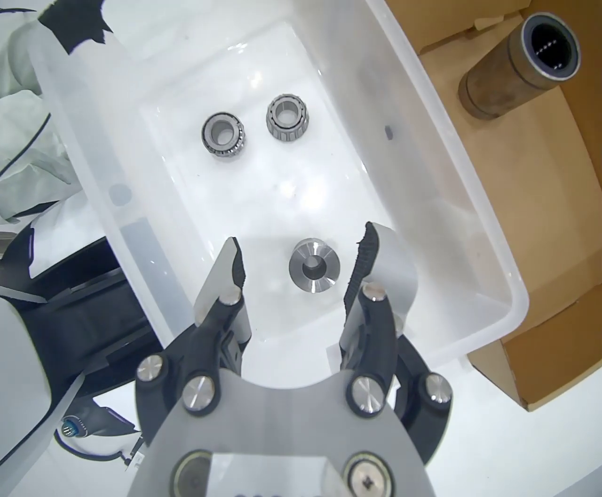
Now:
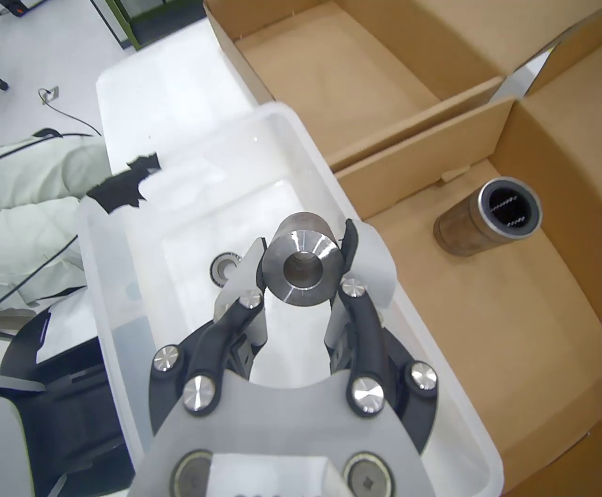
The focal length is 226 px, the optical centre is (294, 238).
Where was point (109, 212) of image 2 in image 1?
[69, 51]
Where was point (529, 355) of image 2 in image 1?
[535, 223]
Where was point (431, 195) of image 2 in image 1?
[460, 49]
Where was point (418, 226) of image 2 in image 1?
[442, 84]
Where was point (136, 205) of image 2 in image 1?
[102, 40]
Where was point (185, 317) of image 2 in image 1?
[181, 197]
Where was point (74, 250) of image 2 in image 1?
[40, 150]
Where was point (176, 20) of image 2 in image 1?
out of view
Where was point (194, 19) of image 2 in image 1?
out of view
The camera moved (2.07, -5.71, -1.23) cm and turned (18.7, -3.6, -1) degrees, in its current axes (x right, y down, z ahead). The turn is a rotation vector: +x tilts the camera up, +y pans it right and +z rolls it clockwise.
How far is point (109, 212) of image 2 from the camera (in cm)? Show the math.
In image 1: (69, 51)
Lens distortion: too large to triangulate
Estimated depth ≈ 19.2 cm
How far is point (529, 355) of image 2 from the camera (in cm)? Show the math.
In image 1: (535, 223)
Lens distortion: too large to triangulate
Estimated depth ≈ 18.6 cm
